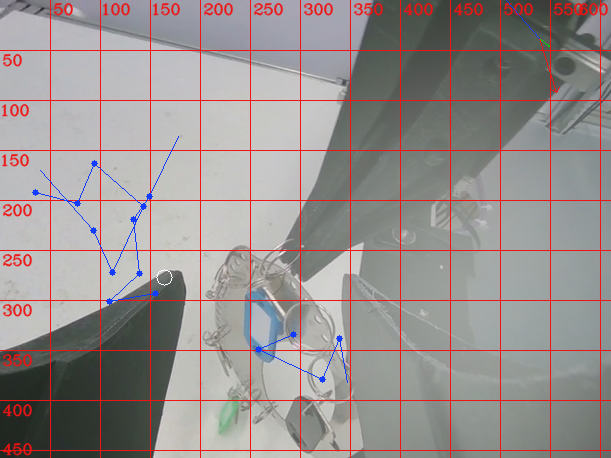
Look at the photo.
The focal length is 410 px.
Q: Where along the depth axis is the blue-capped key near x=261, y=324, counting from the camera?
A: 19.1 centimetres.
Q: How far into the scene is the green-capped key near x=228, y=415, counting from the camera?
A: Around 36.6 centimetres.
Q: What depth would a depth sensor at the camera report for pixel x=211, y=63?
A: The depth is 71.1 centimetres.
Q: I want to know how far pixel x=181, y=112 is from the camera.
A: Around 61.9 centimetres.
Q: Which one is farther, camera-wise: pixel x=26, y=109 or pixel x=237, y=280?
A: Pixel x=26, y=109 sits farther back.
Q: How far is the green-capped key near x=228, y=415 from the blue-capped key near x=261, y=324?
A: Roughly 22.0 centimetres in a straight line.
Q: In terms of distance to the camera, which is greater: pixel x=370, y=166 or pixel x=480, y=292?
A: The more distant is pixel x=480, y=292.
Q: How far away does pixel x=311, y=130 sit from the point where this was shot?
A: 63.9 centimetres or so.
